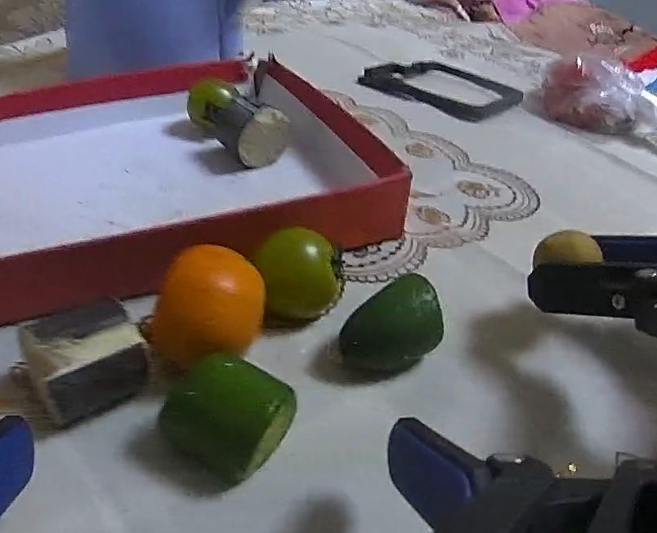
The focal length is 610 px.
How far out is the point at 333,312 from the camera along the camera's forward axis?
0.809ft

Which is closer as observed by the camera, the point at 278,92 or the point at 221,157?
the point at 221,157

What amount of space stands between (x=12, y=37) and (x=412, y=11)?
62.2cm

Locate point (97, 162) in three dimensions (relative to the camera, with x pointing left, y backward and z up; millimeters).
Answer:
(133, -334, 62)

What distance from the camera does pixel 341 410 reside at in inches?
8.02

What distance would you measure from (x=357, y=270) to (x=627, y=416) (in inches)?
5.24

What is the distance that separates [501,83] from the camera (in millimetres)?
503

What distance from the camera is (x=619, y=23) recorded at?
1.693 m

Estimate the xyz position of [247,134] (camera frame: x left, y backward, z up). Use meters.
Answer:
(0.043, -0.322, 0.072)

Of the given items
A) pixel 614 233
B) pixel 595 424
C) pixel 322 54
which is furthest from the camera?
pixel 322 54

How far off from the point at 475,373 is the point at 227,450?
10.4cm

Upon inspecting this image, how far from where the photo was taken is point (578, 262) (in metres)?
0.202

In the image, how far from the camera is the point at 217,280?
7.61 inches

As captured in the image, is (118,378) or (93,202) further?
(93,202)

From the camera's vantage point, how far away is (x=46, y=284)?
21.3 cm

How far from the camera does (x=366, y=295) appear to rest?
0.846 ft

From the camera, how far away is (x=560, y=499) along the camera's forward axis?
0.293 ft

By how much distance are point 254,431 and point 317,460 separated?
0.031 metres

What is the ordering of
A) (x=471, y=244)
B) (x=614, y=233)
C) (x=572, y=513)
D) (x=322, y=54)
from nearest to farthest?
(x=572, y=513), (x=471, y=244), (x=614, y=233), (x=322, y=54)

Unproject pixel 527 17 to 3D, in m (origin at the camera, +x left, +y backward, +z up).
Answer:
(-0.540, -1.436, 0.635)

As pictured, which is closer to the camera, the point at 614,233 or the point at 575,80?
the point at 614,233

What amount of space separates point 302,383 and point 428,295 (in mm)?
54
